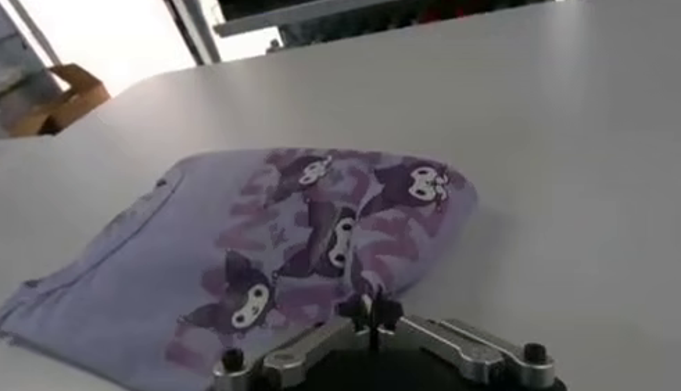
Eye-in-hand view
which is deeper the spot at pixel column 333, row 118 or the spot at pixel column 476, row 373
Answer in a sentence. Of the spot at pixel column 333, row 118 and the spot at pixel column 476, row 373, the one sitting further away is the spot at pixel column 333, row 118.
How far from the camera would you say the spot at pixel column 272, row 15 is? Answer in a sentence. Relative to the camera, the spot at pixel column 272, row 15 sits at a depth of 124.2 cm.
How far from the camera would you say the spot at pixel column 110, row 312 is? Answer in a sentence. Measured from the camera, the spot at pixel column 110, row 312 is 29.9 cm away.
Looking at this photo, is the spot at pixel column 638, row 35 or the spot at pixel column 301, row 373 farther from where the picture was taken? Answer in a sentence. Of the spot at pixel column 638, row 35 and the spot at pixel column 301, row 373, the camera is farther from the spot at pixel column 638, row 35.
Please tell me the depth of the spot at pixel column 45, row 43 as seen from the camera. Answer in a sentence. The range from the camera to the spot at pixel column 45, row 43 is 274.9 cm.
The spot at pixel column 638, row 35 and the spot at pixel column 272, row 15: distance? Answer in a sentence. The segment joining the spot at pixel column 638, row 35 and the spot at pixel column 272, row 15 has a length of 102.5 cm.
